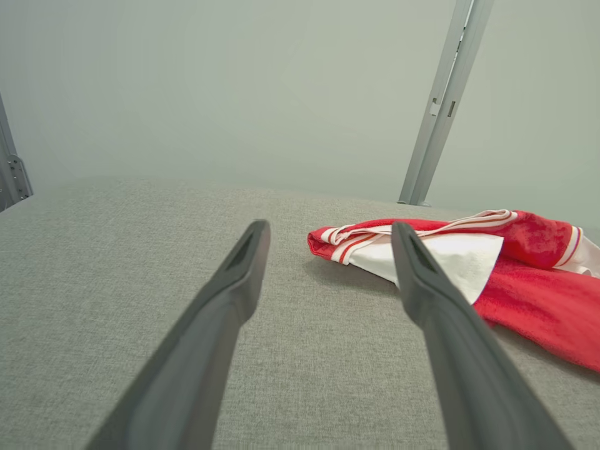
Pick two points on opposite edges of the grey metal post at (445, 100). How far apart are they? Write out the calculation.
Real size ≈ 7.5 cm
Edges: (429, 95), (459, 105)
Size in the image = √((459 − 429)² + (105 − 95)²) = 32 px
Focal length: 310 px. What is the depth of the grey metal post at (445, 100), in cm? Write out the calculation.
Distance = focal length × real size ÷ size in the image = 310 × 7.5 ÷ 32 = 72.7 cm
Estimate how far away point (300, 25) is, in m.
0.609
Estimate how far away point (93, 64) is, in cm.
62.9
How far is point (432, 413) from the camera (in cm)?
19.9
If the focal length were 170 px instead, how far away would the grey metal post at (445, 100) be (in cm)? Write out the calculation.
Distance = focal length × real size ÷ size in the image = 170 × 7.5 ÷ 32 = 39.8 cm
